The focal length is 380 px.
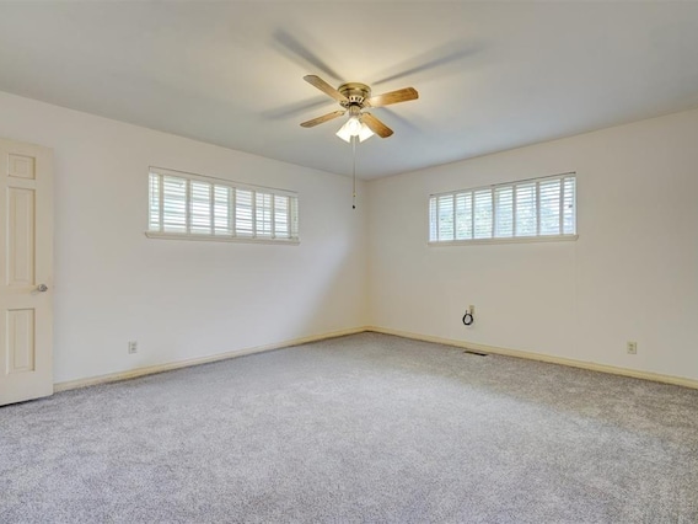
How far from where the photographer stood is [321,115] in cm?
353

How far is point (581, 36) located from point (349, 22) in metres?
1.40

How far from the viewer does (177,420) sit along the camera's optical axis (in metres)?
2.73

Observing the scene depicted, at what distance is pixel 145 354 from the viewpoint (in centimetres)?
393

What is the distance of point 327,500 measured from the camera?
5.84 ft

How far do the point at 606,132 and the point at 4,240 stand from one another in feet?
18.0

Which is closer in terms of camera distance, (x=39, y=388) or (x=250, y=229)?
(x=39, y=388)

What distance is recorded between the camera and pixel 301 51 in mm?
2454

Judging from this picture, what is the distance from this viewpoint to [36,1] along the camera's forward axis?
6.81ft

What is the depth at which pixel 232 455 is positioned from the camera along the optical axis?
2.21 m

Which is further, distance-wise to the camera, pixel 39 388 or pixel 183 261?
pixel 183 261

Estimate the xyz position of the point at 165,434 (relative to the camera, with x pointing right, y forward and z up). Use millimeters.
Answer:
(-1186, 2498, -1118)

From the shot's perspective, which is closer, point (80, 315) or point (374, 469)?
point (374, 469)

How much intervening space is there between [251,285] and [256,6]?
327 centimetres

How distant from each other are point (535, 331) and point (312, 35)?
379cm

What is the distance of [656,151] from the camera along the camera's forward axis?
11.4ft

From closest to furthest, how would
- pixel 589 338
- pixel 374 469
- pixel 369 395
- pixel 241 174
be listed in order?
pixel 374 469, pixel 369 395, pixel 589 338, pixel 241 174

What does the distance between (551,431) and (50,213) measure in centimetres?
420

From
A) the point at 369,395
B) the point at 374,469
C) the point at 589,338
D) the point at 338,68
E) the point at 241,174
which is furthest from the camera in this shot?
the point at 241,174

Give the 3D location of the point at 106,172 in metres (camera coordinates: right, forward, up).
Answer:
(-2.31, 3.70, 0.85)

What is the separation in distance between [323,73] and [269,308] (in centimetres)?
307

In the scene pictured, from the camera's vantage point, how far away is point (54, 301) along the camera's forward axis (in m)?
3.39

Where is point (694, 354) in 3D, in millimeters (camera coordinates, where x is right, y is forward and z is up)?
(3090, 3272, -828)
